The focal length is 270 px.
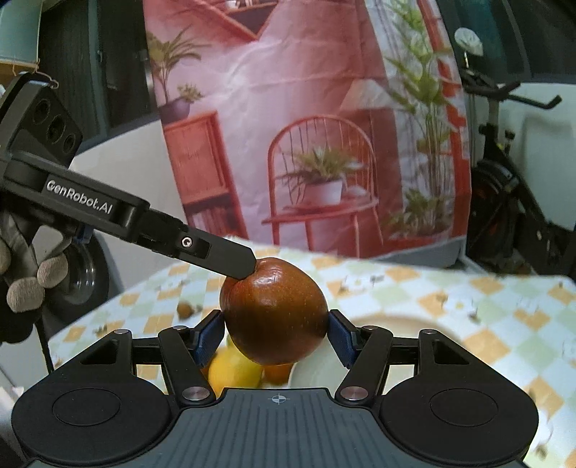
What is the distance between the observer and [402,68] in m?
0.785

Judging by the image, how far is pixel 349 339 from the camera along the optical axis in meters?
0.100

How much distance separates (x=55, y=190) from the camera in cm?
7.3

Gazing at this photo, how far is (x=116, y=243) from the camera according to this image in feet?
4.226

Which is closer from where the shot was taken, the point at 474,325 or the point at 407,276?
the point at 474,325

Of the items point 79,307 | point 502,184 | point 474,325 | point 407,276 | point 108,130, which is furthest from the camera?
point 108,130

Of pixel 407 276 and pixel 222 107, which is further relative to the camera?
pixel 222 107

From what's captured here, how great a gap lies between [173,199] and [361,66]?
1.028 metres

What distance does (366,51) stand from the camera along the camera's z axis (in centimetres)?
75.7

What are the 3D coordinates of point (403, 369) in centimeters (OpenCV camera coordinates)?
(13.1, 12.1, 23.6)

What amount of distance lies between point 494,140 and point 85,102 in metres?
2.128

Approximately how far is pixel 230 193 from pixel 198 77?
451mm

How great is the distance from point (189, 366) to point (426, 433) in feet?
0.205

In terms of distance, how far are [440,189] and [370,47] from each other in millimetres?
663

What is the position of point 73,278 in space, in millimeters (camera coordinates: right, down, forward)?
(-1048, 135, 1087)

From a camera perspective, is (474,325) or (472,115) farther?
(472,115)

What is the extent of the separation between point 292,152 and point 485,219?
3.159ft

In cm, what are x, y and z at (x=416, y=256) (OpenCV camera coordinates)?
(63.8, 2.0, 110.8)

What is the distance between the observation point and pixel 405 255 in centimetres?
110.2

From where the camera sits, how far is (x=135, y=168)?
1.156 meters

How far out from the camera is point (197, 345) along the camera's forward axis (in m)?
0.095

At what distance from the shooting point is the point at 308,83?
0.809 metres

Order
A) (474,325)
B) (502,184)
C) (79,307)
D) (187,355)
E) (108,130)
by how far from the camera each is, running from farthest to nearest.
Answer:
(108,130) → (79,307) → (502,184) → (474,325) → (187,355)
